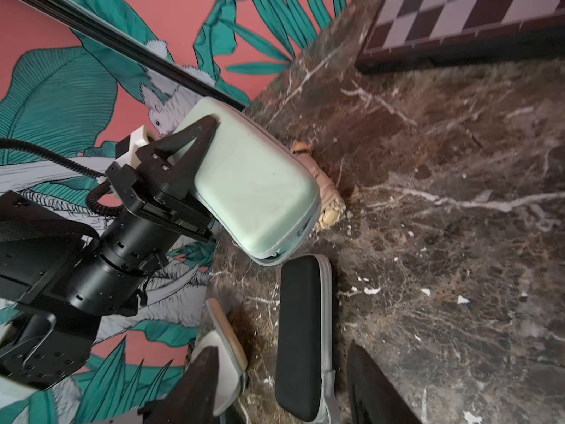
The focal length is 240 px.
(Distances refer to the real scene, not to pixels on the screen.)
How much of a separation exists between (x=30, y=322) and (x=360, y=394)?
249 mm

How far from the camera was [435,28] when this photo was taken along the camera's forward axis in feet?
0.820

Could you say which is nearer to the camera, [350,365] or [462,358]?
[350,365]

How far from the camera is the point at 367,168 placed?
318mm

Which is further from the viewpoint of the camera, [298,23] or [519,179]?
[298,23]

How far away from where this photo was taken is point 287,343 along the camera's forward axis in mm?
296

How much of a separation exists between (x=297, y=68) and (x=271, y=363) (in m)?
0.560

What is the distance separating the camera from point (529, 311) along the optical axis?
169 mm

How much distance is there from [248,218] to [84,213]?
59.9 centimetres

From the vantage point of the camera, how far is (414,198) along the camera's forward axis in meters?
0.255

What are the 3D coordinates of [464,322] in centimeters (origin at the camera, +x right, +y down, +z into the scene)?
(15.1, 8.6, 19.7)

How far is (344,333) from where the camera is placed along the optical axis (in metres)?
0.287

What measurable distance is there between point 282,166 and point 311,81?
368 millimetres

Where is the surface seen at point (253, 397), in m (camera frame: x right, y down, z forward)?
(-0.050, 0.292, 0.393)

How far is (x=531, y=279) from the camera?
172 millimetres

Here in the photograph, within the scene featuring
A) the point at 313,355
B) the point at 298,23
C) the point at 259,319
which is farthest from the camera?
the point at 298,23

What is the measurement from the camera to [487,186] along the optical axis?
0.677 ft

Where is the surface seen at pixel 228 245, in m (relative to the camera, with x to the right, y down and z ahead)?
(-0.150, 0.086, 0.651)

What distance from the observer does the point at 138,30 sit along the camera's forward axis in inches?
24.46

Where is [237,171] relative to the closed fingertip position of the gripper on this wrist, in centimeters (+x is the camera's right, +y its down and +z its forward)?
(-3.7, -8.4, 10.4)

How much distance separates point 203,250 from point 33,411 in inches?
18.45

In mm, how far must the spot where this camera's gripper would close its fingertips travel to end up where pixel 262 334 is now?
360

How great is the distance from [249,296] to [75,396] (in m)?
0.462

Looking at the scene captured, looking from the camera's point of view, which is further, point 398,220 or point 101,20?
point 101,20

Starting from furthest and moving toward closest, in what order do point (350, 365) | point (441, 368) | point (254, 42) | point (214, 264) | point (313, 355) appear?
1. point (214, 264)
2. point (254, 42)
3. point (313, 355)
4. point (441, 368)
5. point (350, 365)

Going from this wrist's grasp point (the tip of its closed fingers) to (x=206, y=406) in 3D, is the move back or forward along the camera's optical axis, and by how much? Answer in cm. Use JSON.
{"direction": "back", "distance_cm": 1.7}

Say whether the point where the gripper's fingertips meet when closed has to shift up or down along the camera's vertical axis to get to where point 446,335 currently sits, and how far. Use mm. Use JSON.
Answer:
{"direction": "down", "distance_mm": 47}
